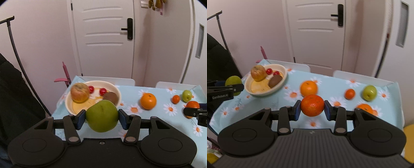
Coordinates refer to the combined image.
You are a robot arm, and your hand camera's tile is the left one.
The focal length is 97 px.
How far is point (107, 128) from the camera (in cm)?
12.8
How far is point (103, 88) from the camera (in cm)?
38.2
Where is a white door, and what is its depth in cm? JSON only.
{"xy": [103, 38], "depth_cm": 110.8}
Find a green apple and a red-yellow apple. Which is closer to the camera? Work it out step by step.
Green apple: pixel (101, 116), depth ≈ 12.2 cm
Red-yellow apple: pixel (79, 94), depth ≈ 32.1 cm
Depths: 12.2 < 32.1
Answer: green apple
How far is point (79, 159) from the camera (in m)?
0.04
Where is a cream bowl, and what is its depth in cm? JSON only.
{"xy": [116, 89], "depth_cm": 36.7}
